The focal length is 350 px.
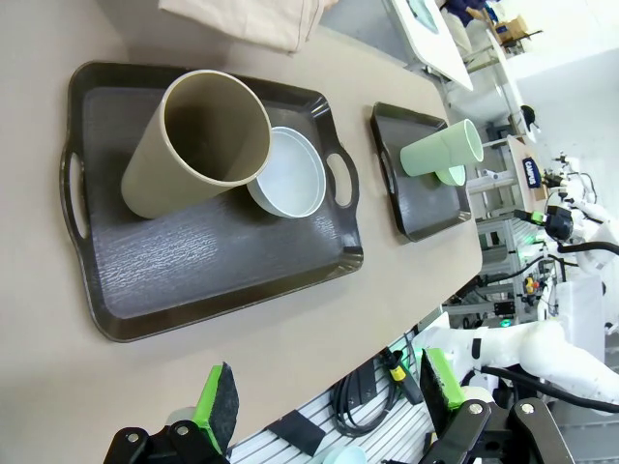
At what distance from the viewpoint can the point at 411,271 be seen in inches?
26.66

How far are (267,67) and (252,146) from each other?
299 mm

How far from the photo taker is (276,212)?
0.398 metres

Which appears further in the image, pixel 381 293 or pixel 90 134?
pixel 381 293

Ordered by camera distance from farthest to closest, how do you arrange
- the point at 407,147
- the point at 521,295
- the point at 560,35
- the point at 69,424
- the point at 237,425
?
the point at 560,35 > the point at 521,295 > the point at 407,147 > the point at 237,425 > the point at 69,424

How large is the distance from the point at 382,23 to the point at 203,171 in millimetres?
3333

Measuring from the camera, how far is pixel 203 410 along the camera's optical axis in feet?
0.325

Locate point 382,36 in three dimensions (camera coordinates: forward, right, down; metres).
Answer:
(2.823, 0.678, -1.845)

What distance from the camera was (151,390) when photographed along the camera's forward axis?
309 millimetres

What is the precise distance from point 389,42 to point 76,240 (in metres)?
3.352

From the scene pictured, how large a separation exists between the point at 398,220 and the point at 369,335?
225 mm

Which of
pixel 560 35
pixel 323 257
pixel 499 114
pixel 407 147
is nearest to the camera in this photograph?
pixel 323 257

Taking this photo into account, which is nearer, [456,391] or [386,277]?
[456,391]

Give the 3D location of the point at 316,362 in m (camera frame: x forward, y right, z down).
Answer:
(0.470, 0.011, 0.176)

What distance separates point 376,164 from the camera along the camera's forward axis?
0.653 meters

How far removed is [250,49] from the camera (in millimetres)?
478

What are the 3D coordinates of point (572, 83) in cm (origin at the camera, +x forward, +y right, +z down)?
(321.7, 330.9, -192.8)

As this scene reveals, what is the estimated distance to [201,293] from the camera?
369 millimetres

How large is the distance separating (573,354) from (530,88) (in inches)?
159.43

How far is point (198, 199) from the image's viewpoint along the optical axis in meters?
0.256

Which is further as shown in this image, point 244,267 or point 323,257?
point 323,257

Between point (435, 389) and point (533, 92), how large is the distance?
4.769 m

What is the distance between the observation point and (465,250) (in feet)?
2.969
